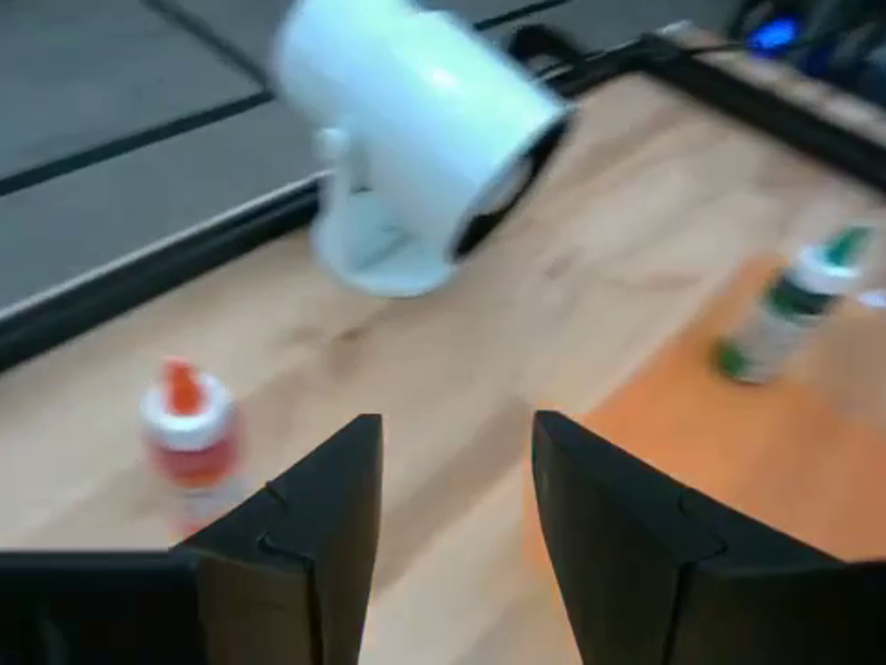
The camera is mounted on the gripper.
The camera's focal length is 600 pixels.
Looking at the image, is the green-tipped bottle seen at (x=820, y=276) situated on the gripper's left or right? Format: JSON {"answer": "right"}
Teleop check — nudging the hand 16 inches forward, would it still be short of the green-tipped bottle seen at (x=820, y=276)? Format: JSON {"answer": false}
